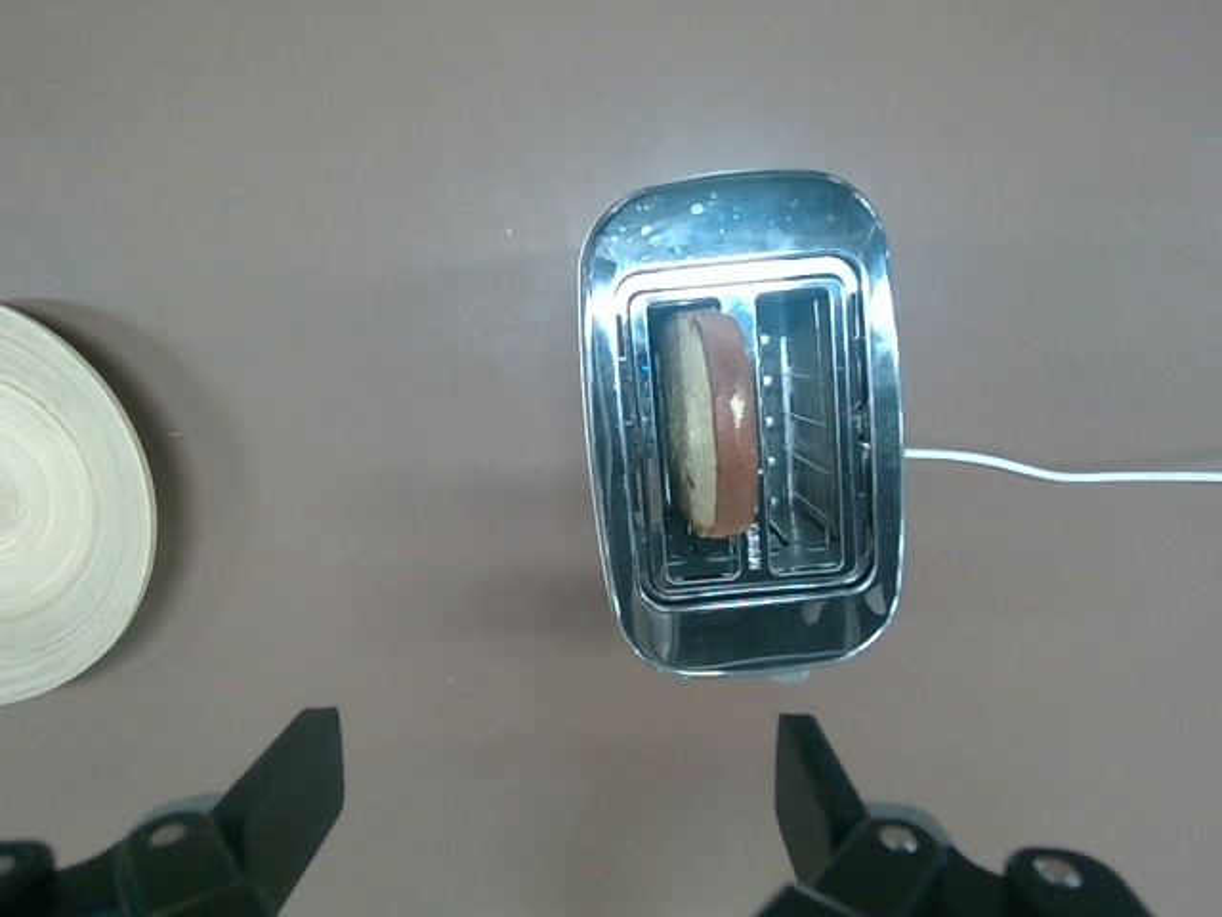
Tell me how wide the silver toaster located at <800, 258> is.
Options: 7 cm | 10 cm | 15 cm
15 cm
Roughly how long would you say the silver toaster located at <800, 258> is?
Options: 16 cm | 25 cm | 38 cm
25 cm
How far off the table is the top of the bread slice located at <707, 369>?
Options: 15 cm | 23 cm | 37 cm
23 cm
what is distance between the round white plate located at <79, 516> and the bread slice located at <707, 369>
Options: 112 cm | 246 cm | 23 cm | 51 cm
51 cm
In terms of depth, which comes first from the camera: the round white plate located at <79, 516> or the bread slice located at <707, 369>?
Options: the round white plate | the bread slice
the bread slice
